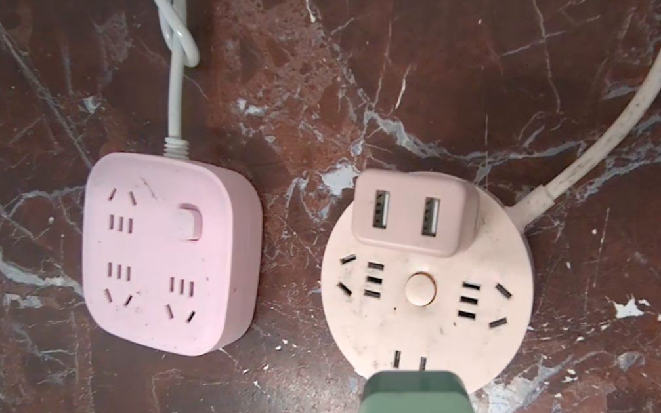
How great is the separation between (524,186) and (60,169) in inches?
11.60

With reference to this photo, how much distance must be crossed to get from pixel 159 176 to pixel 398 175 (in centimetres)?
15.1

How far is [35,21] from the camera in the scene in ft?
1.115

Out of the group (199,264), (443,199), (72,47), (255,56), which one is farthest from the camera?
(72,47)

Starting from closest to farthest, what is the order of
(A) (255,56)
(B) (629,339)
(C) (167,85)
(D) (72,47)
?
1. (B) (629,339)
2. (A) (255,56)
3. (C) (167,85)
4. (D) (72,47)

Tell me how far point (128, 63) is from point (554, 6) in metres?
0.245

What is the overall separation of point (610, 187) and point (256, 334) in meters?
0.207

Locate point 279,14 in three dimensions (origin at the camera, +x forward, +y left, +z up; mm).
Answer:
(263, 24, 95)

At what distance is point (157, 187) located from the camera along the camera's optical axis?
25.9 centimetres

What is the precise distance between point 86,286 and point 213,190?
10.3 cm

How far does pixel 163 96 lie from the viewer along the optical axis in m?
0.297

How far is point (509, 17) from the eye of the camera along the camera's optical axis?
0.210m

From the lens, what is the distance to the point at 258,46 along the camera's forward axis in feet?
0.882

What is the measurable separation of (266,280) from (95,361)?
0.146 metres

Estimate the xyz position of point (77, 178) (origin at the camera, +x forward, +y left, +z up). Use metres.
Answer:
(0.328, 0.159, 0.014)

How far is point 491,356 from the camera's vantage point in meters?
0.183

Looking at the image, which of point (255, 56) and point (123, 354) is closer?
point (255, 56)

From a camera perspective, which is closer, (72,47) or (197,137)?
(197,137)

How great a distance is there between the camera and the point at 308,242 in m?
0.255

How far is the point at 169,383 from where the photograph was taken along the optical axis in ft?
0.980

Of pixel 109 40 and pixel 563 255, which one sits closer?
pixel 563 255

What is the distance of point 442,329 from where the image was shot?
0.631 feet

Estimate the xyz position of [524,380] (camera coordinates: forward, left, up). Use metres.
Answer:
(0.202, -0.097, -0.082)
